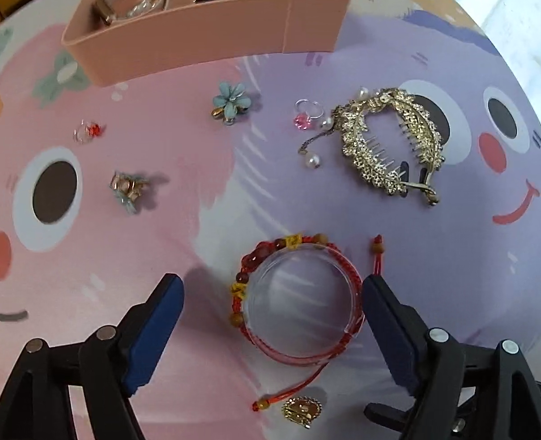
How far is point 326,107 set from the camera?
15.2 centimetres

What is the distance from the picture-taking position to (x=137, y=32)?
0.378 ft

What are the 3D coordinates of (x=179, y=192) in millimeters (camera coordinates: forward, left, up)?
(137, 47, 14)

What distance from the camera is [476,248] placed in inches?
5.47

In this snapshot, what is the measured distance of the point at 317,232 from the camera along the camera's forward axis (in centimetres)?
13.6

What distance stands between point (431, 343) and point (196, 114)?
15.6 centimetres

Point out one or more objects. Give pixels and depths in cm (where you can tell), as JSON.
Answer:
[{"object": "small gold brooch", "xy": [301, 410], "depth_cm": 11.4}, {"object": "pink-stone ring", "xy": [306, 114]}, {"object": "mat", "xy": [163, 242], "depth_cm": 13.1}, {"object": "pink tray", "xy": [199, 32], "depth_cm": 12.9}, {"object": "red-stone ring", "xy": [87, 130]}, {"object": "red cord bracelet", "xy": [244, 288]}]

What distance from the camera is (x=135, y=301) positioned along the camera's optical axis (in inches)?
4.88

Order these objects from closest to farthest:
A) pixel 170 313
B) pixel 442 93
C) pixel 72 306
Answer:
pixel 170 313 < pixel 72 306 < pixel 442 93

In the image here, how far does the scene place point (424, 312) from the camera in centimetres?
13.0

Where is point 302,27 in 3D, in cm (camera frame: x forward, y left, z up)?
(13.8, -2.0, 11.7)

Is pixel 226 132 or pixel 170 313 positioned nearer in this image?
pixel 170 313

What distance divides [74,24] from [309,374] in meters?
0.254

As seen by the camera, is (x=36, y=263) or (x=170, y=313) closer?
(x=170, y=313)

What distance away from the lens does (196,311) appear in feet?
0.410

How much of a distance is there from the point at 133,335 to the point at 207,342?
5.7cm

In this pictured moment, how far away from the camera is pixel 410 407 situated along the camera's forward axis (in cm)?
11.7

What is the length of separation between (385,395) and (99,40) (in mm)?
256
